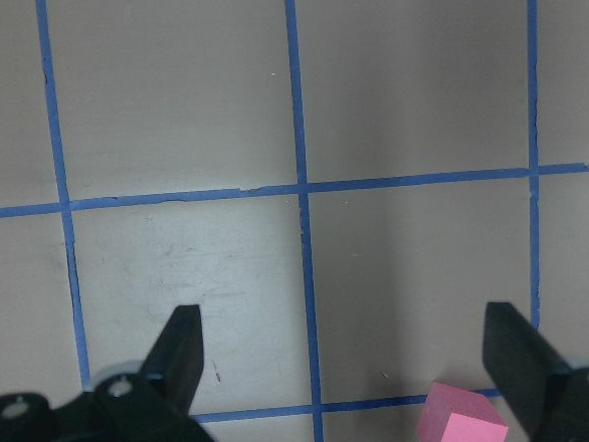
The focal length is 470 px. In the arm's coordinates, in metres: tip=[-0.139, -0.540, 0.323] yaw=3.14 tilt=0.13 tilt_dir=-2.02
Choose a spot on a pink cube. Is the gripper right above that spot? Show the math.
Pink cube: at (455, 416)
Going straight down, the gripper lands at: (309, 210)
Gap right in the image ≈ 0.132 m
Gap up in the image ≈ -0.192 m
Image right, in the arm's axes = (cos(yaw), sin(yaw)) = (cos(3.14), sin(3.14)) = (-1.000, 0.002)
Image up, in the arm's axes = (-sin(yaw), cos(yaw)) = (-0.002, -1.000)
Move = gap right · image right + gap up · image up = 0.132 · (-1.000, 0.002) + (-0.192) · (-0.002, -1.000) = (-0.132, 0.192) m
Target = tip + move = (-0.139, -0.540) + (-0.132, 0.192) = (-0.271, -0.348) m
Distance to move = √((-0.132)² + 0.192²) = 0.233 m
Lined up (within 0.02 m)? 0.233 ≥ 0.02, so no
